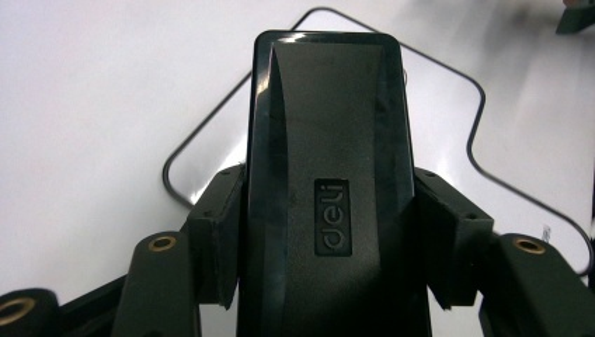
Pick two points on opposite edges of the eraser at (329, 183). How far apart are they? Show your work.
Actual span ≈ 4.4 cm
Edge pixels: (247, 183), (413, 183)
Span in pixels = 413 − 247 = 166 px
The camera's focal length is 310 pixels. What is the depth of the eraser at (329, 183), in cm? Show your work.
Distance = focal length × actual span ÷ span in pixels = 310 × 4.4 ÷ 166 = 8.2 cm
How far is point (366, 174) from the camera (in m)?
0.081
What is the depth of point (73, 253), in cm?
16.0
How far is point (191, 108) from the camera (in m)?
0.209
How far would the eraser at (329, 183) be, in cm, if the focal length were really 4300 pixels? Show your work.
Distance = focal length × actual span ÷ span in pixels = 4300 × 4.4 ÷ 166 = 114.0 cm
